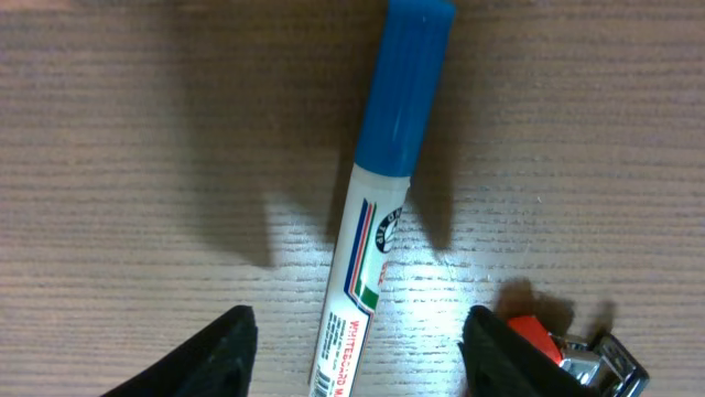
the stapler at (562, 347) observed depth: 0.110 metres
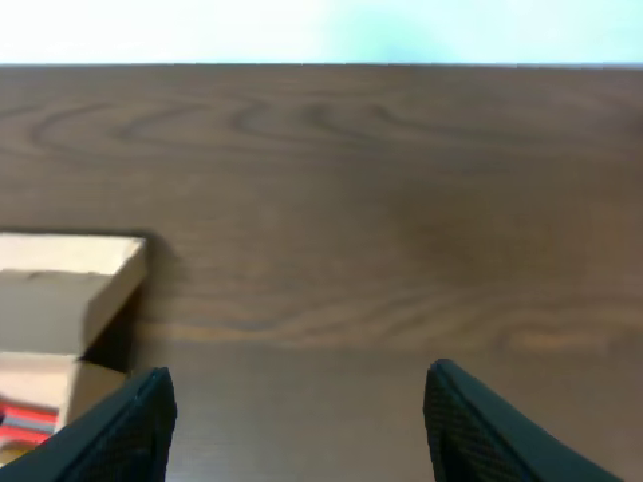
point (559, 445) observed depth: 0.060 metres
